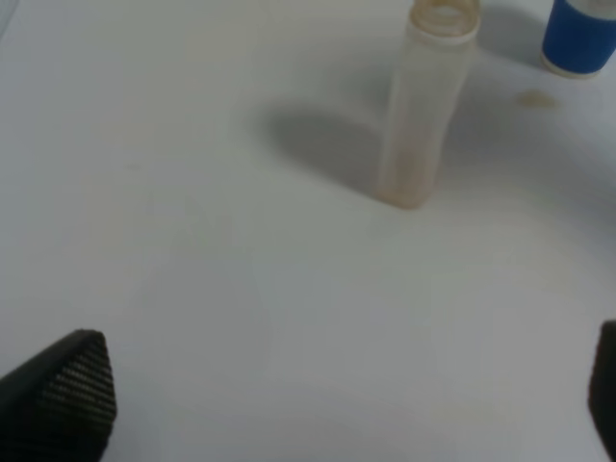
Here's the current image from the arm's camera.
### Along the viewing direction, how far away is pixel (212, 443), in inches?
I'd estimate 12.8 in.

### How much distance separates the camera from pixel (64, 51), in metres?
It's 0.540 m away.

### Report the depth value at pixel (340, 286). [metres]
Looks like 0.397 m.

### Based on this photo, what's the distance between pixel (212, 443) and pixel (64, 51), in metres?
About 0.395 m, straight-line.

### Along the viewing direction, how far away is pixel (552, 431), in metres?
Somewhere near 0.342 m.

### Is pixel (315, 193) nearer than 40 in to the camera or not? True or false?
True.

